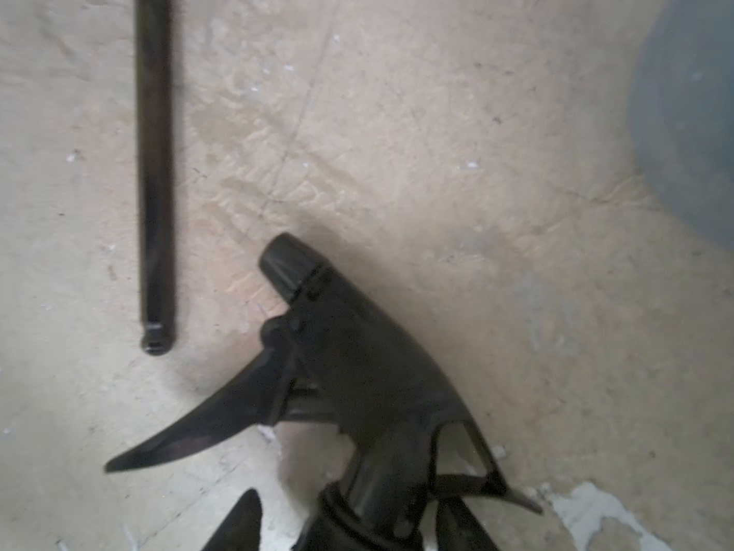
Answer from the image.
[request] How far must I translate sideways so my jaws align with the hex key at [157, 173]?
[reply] I'd say 5.9 centimeters to the left.
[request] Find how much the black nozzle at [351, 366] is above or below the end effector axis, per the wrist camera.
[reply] Around 3.7 centimeters up, I think.
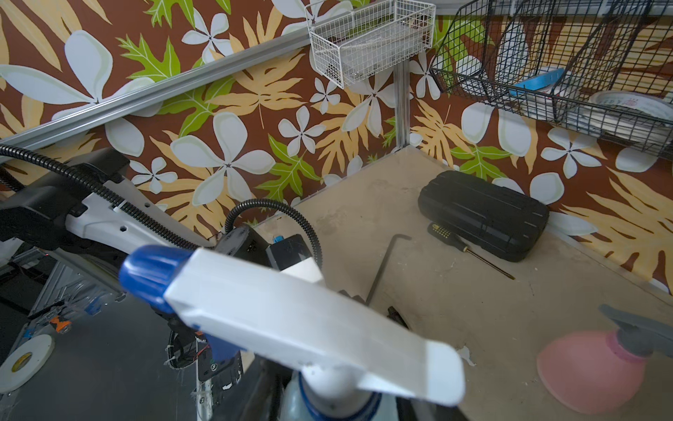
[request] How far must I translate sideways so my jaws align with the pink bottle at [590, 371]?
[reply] I'd say 31.3 centimeters to the right.
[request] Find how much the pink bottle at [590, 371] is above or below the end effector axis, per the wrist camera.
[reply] Around 20.8 centimeters down, I think.
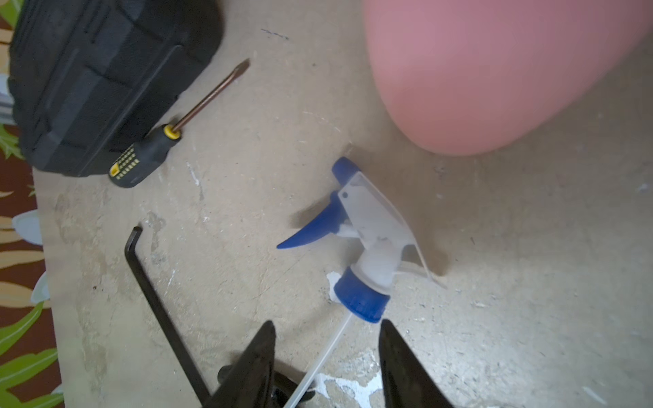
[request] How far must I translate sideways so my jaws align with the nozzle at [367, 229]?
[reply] I'd say 2.4 centimeters to the right.
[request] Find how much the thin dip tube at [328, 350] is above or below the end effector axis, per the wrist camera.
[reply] Around 7.3 centimeters down, I think.
